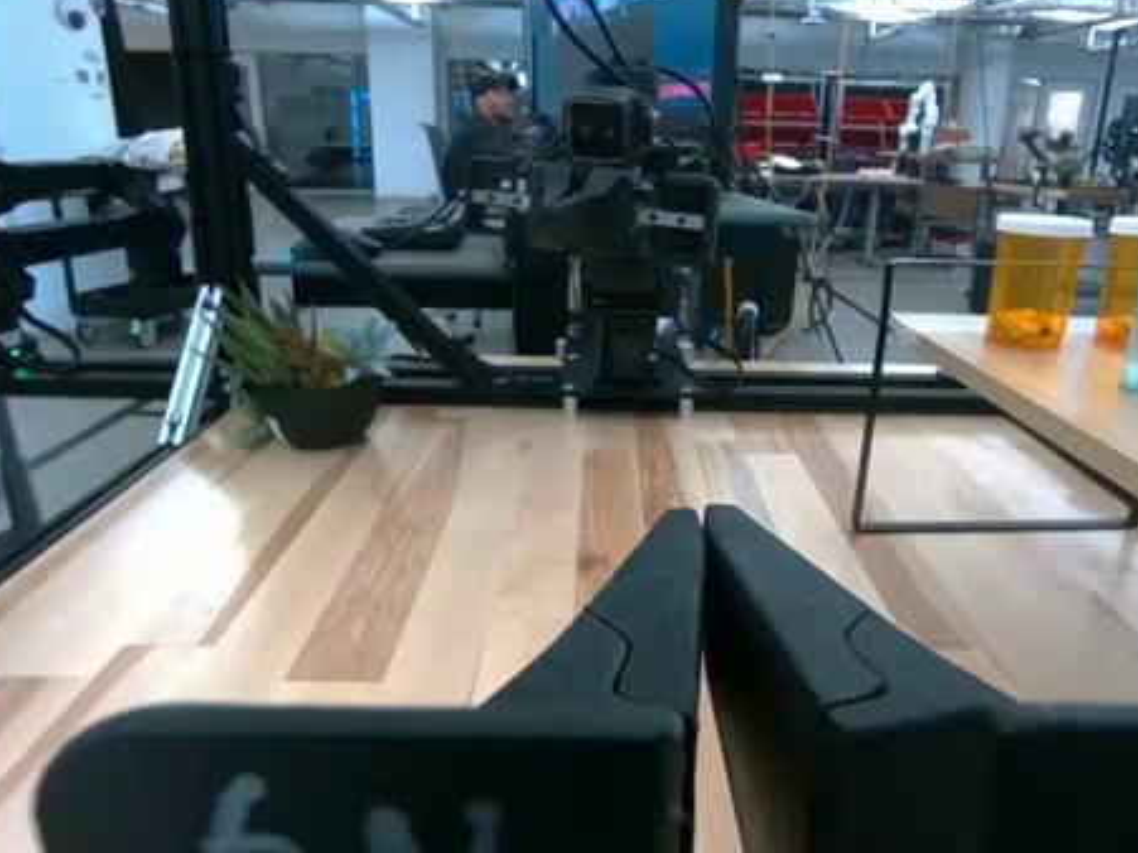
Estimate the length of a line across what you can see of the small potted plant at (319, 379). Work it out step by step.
Physical size ≈ 13.1 cm
Edge pixels: (219, 362), (378, 390)
Apparent size = √((378 - 219)² + (390 - 362)²) = 161 px
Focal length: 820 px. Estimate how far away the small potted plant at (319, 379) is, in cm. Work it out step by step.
Depth = focal length · physical size / apparent size = 820 · 13.1 / 161 = 66.7 cm
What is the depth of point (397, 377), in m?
0.748
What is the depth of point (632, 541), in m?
0.490
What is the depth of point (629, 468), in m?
0.585
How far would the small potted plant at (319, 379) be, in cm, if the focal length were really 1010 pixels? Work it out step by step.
Depth = focal length · physical size / apparent size = 1010 · 13.1 / 161 = 82.2 cm
